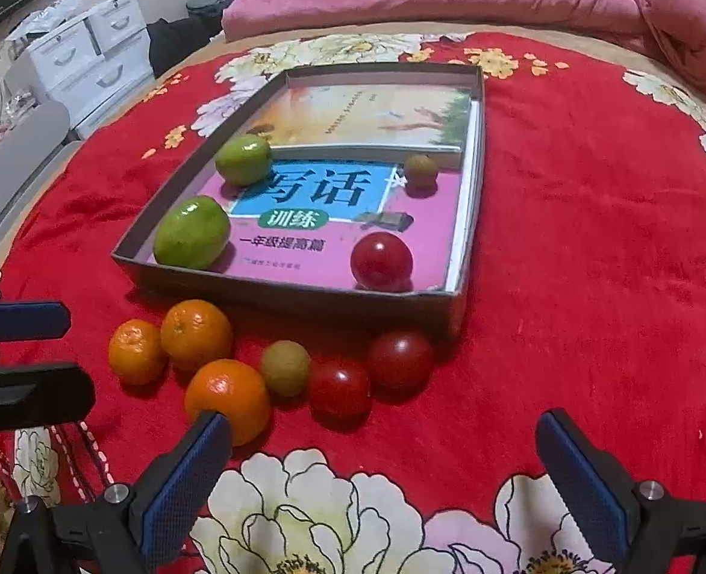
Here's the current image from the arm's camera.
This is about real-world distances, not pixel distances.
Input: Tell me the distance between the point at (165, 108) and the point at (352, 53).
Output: about 27.9 cm
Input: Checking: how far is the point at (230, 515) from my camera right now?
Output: about 14.1 cm
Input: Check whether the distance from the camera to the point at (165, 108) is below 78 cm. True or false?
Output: true
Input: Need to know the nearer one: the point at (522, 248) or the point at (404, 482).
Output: the point at (404, 482)
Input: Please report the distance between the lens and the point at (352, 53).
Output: about 43.8 cm
